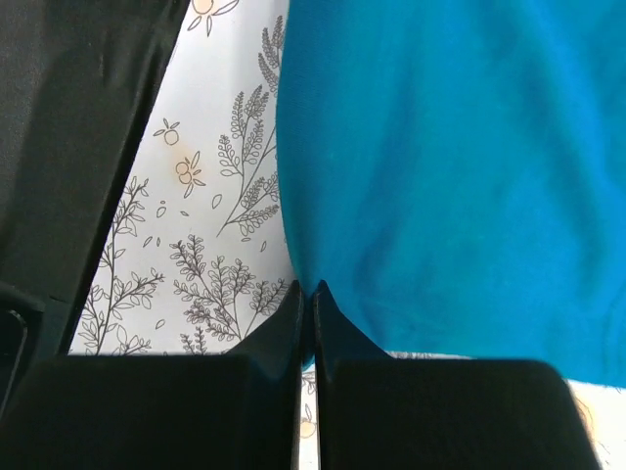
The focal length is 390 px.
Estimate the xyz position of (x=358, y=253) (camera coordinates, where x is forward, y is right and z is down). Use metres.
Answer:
(0.161, 0.019, 0.006)

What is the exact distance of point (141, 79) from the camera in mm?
149

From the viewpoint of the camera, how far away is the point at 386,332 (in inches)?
6.64

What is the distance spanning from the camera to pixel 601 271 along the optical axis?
0.537 feet

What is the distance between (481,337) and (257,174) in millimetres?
122

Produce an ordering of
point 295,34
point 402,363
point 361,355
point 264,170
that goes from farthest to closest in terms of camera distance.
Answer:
1. point 264,170
2. point 295,34
3. point 361,355
4. point 402,363

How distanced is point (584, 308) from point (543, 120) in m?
0.086

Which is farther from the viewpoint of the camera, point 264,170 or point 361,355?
point 264,170

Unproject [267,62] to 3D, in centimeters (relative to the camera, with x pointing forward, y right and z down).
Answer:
(15.0, -1.8, -6.9)

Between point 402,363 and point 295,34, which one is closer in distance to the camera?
point 402,363

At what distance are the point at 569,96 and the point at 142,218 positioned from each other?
0.176 m

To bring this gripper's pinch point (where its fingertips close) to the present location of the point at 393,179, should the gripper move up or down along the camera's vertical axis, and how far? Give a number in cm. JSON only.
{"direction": "up", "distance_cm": 4.3}

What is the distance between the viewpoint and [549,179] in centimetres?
15.6

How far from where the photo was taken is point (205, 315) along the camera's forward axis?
0.170 meters

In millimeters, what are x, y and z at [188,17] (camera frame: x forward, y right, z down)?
(145, -48, -85)

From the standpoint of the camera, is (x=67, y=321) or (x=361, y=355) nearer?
(x=361, y=355)

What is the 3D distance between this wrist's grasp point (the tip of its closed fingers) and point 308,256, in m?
0.013

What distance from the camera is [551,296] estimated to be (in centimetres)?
16.8

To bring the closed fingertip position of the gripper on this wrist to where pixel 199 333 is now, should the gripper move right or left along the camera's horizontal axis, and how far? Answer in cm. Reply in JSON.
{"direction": "left", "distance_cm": 5.0}

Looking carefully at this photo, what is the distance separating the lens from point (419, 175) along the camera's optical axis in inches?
6.06

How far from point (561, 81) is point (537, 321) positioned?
100mm

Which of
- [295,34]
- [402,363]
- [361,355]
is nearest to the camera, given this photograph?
[402,363]

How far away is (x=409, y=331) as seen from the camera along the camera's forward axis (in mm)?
169

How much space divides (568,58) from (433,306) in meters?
0.110

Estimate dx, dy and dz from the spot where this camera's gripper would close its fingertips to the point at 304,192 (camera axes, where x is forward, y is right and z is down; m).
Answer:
(0.003, -0.002, -0.038)

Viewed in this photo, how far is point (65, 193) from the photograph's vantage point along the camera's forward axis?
156 mm

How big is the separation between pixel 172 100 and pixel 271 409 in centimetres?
13.7
